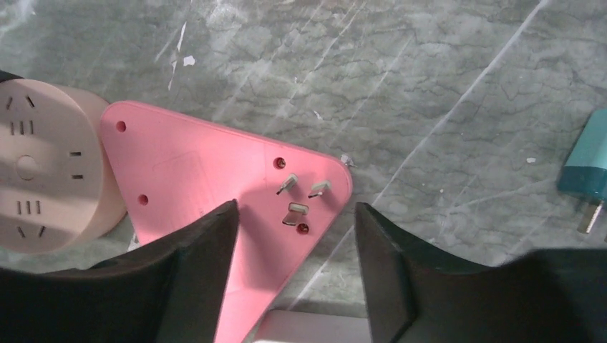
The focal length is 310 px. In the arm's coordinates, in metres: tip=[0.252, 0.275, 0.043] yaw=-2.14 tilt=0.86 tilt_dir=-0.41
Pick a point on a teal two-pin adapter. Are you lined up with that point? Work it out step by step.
Teal two-pin adapter: at (583, 181)
Going straight down, the gripper lands at: (297, 208)
Error right in the picture ≈ 0.133 m
Error up in the picture ≈ 0.013 m
Picture right, in the arm's axes = (cos(yaw), sin(yaw)) = (cos(-2.14), sin(-2.14)) = (-0.539, -0.842)
Picture up, in the arm's axes = (-sin(yaw), cos(yaw)) = (0.842, -0.539)
Move = error right · picture right + error up · picture up = 0.133 · (-0.539, -0.842) + 0.013 · (0.842, -0.539) = (-0.061, -0.119) m
Target = tip + move = (0.252, 0.275) + (-0.061, -0.119) = (0.191, 0.156) m
Length of the move = √((-0.061)² + (-0.119)²) = 0.134 m
Lined up (within 0.02 m)? 0.134 ≥ 0.02, so no
